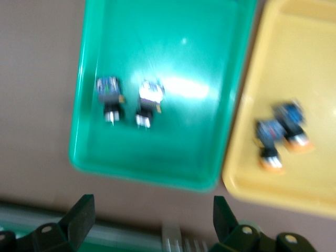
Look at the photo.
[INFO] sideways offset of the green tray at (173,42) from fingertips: 0.8 inches right
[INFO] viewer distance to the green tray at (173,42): 13.1 inches
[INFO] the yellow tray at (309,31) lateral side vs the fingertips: Right
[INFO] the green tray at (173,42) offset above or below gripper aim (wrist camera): 7.0 inches up
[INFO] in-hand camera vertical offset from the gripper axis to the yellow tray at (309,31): 7.6 inches up
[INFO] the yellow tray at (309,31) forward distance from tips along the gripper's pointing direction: 7.3 inches
